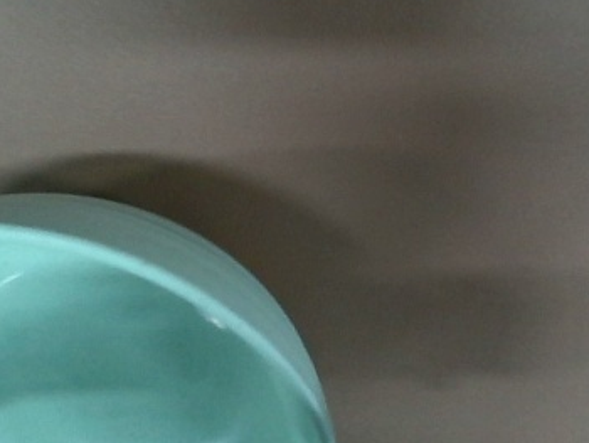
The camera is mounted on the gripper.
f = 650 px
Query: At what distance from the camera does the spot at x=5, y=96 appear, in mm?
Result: 169
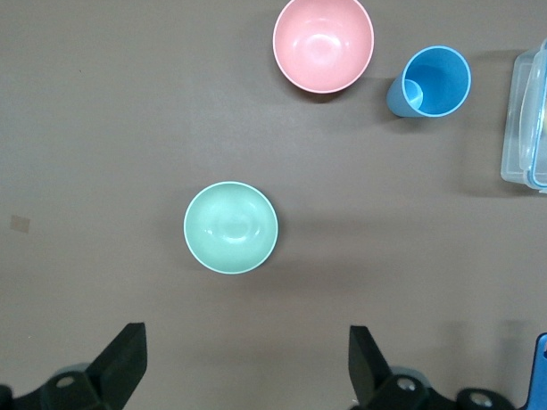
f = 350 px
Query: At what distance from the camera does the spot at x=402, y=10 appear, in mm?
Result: 508
